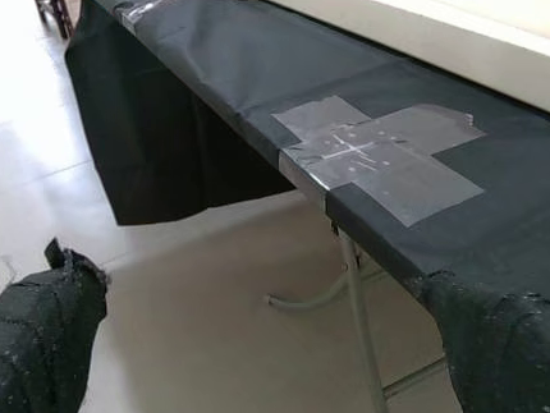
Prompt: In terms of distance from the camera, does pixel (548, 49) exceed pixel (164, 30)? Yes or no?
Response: no

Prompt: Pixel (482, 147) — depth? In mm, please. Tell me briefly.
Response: Looks like 320 mm.

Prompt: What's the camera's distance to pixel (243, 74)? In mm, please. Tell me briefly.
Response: Depth: 433 mm.

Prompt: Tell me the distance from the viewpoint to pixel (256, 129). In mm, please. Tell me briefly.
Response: 364 mm, roughly.

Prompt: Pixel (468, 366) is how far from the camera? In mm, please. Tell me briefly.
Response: Pixel (468, 366) sits about 89 mm away.

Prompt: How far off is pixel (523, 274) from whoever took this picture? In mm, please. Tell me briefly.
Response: Maybe 234 mm.

